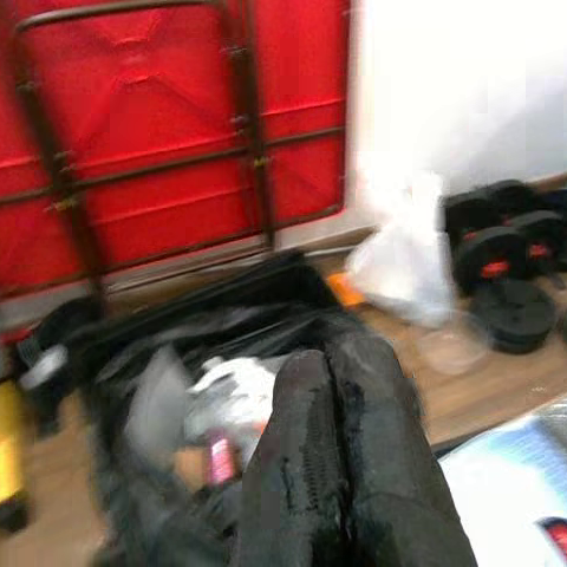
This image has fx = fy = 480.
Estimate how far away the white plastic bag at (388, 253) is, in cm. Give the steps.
Actual span: about 23.7 cm
Edge pixels: (348, 257), (446, 248)
Span in pixels = sqrt((446 - 348)^2 + (257 - 248)^2) = 98 px
Distance = focal length * actual span / span in pixels = 480 * 23.7 / 98 = 116.1 cm
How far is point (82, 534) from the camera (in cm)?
86.7
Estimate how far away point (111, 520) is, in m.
0.649
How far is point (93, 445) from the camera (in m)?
0.702
